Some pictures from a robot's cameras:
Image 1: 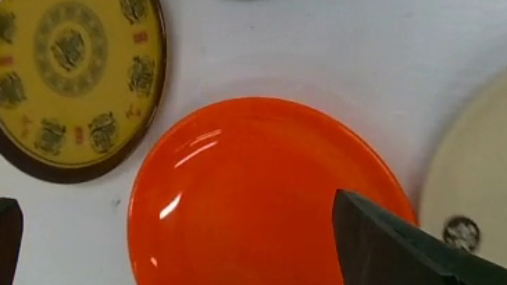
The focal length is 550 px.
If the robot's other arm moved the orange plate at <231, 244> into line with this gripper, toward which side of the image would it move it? left
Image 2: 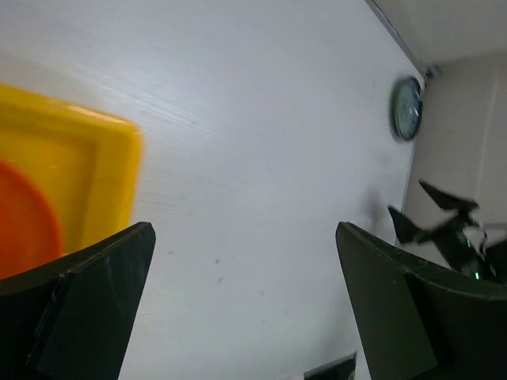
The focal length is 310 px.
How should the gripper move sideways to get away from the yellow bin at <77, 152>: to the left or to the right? right
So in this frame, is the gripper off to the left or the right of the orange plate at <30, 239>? right
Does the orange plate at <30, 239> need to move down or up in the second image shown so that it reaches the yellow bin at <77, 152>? up
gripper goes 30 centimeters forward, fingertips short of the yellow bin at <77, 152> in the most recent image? No
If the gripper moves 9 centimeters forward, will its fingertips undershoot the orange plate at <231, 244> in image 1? No
